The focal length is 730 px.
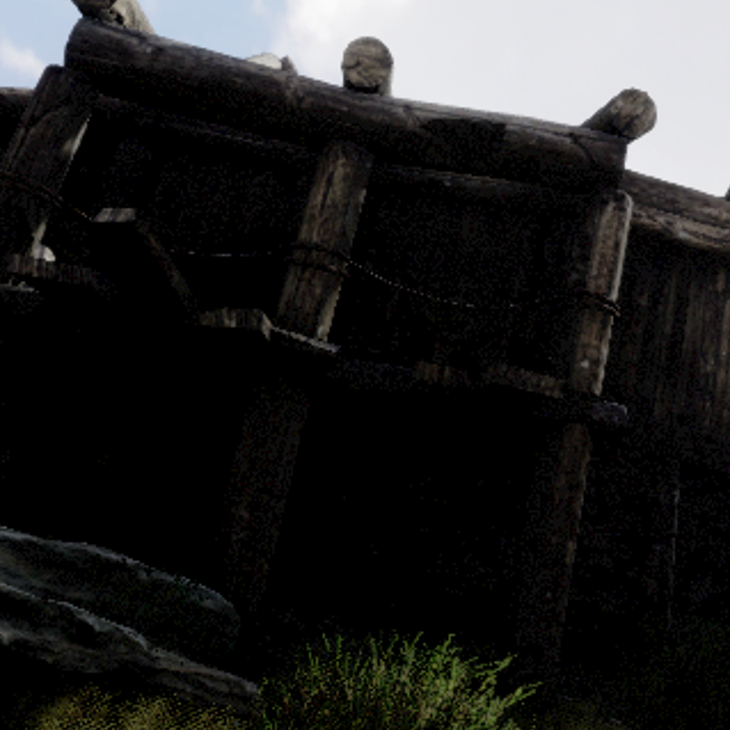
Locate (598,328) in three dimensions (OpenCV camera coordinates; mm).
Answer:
(1952, -288, 5848)

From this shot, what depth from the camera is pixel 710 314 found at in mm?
8287

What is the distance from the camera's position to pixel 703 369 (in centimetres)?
813

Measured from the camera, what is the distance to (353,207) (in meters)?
6.13

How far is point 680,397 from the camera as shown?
8.01 m

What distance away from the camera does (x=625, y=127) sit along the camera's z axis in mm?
6170

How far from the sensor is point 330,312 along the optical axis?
5.99 metres

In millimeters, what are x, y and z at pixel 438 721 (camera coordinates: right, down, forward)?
(394, 1832, 3579)

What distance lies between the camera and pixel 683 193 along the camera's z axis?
8601mm

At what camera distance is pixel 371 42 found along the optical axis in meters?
6.37

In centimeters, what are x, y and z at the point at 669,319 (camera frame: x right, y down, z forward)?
(361, -52, 826)

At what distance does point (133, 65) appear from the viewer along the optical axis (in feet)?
20.5
